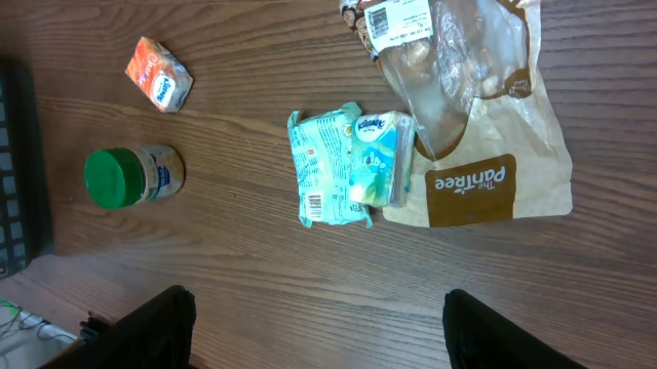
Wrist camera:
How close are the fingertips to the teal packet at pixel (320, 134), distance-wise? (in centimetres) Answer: approximately 22.4 cm
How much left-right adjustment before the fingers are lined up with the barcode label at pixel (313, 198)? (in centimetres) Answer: left 1.3 cm
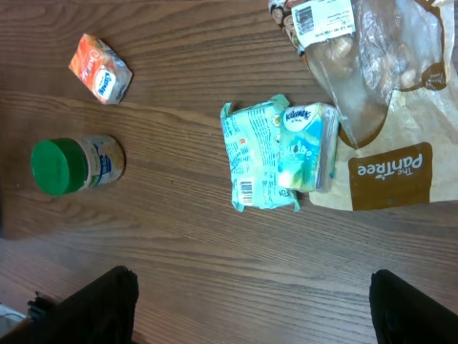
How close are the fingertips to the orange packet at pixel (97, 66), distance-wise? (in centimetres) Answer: approximately 37.5 cm
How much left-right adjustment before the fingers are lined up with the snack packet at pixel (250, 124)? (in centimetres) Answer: left 1.0 cm
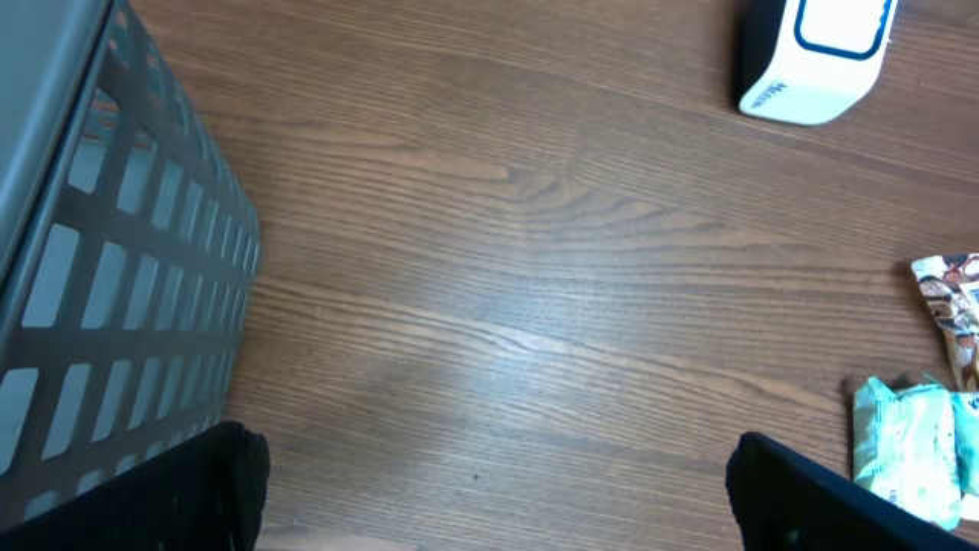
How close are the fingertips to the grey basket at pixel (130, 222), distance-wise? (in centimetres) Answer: approximately 13.4 cm
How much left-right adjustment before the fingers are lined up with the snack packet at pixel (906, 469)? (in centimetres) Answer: right 32.0 cm
